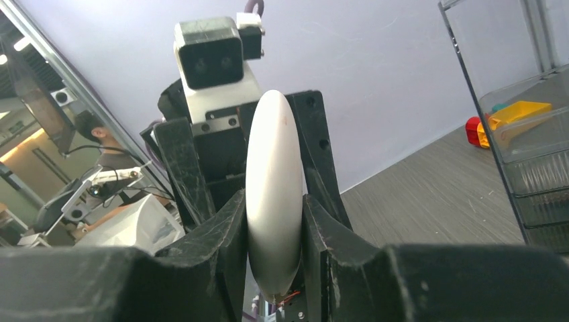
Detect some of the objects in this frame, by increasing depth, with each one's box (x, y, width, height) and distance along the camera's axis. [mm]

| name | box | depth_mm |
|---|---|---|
| yellow plastic toy | [477, 101, 75, 47] | 586 |
| black monitor | [2, 43, 73, 111] | 638 |

